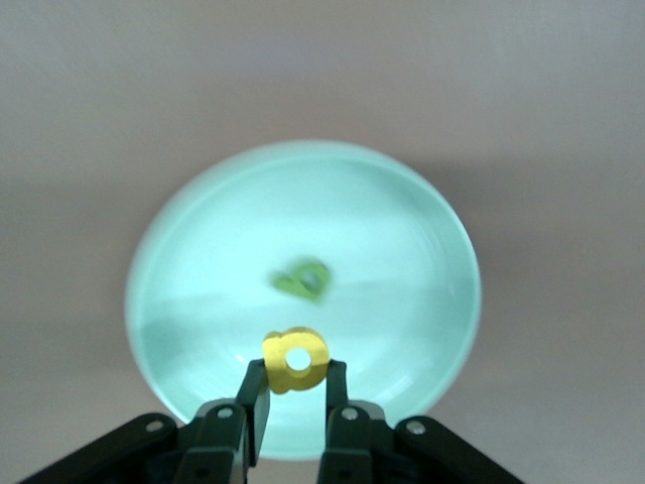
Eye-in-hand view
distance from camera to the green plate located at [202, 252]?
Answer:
22 centimetres
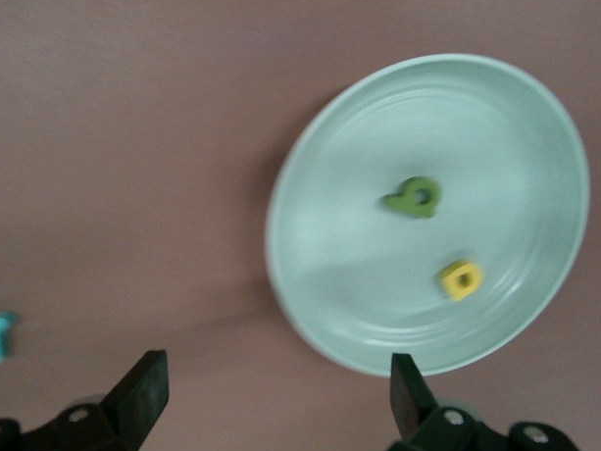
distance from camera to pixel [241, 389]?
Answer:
27 centimetres
